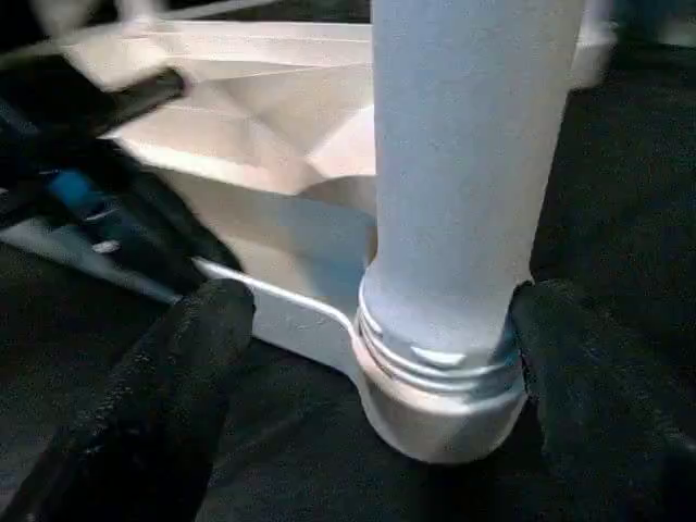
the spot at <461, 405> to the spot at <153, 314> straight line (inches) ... 6.3
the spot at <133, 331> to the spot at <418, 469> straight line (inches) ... 5.6
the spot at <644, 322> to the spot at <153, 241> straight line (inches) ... 8.4
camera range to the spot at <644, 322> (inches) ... 7.1
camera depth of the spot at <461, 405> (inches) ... 4.3
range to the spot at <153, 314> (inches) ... 8.2
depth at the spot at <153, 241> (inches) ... 7.3
